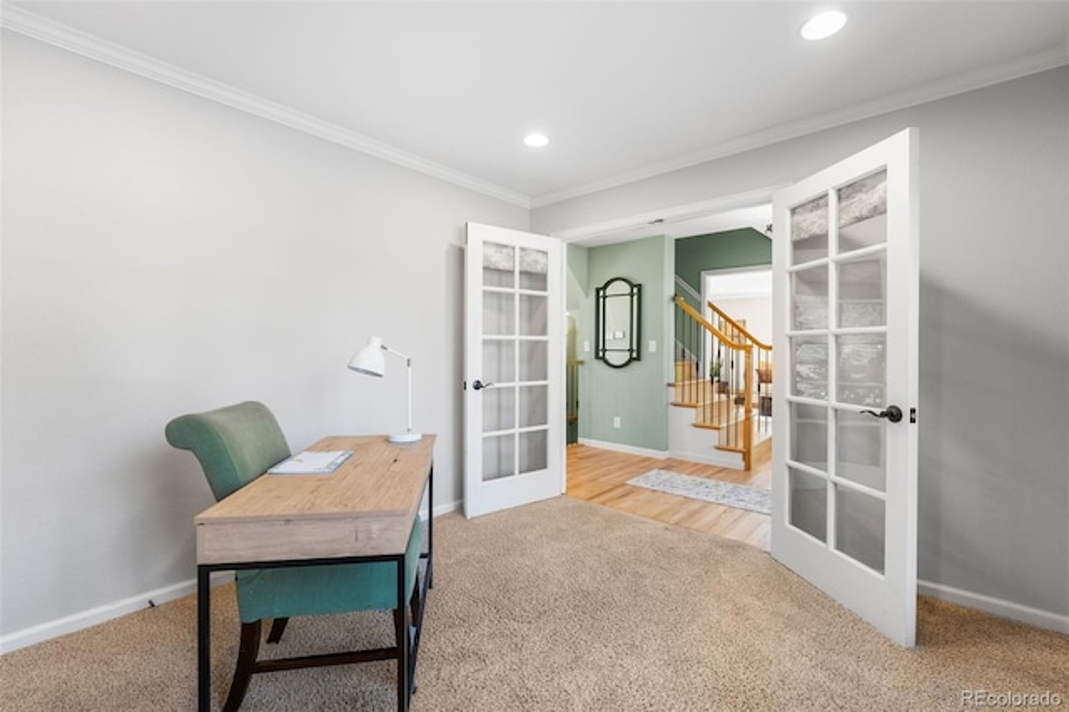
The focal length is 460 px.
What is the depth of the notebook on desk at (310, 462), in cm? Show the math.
Endpoints: (267, 472), (352, 451)
Physical size ≈ 33.2 cm
Apparent size = √((352 - 267)² + (472 - 451)²) = 88 px
Distance = focal length · physical size / apparent size = 460 · 33.2 / 88 = 173.5 cm
